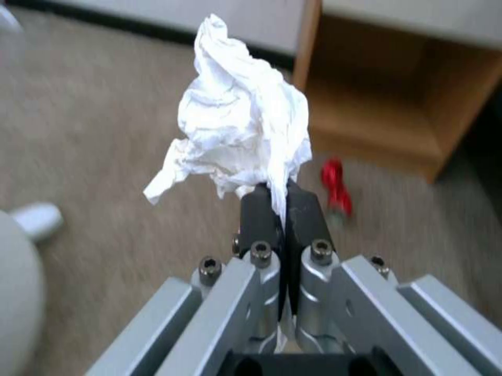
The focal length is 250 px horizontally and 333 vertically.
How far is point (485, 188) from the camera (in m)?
0.658
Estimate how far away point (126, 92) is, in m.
0.756
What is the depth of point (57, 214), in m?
0.501
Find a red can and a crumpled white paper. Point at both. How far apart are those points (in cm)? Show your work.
Red can: pixel (335, 185), depth: about 58.5 cm
Crumpled white paper: pixel (241, 115), depth: about 12.3 cm
Difference in the image plane: about 19.9 cm
Depth difference = 58.5 - 12.3 = 46.2 cm
Straight-line distance = sqrt(difference in the image plane^2 + depth difference^2) = sqrt(19.9^2 + 46.2^2) = 50.3 cm
